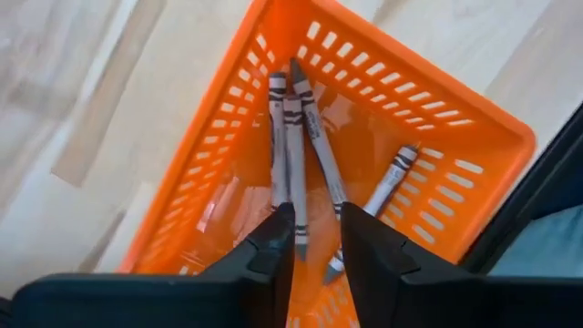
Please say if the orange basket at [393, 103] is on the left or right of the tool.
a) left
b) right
b

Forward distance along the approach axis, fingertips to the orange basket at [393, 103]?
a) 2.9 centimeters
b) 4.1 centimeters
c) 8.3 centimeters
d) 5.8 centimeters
b

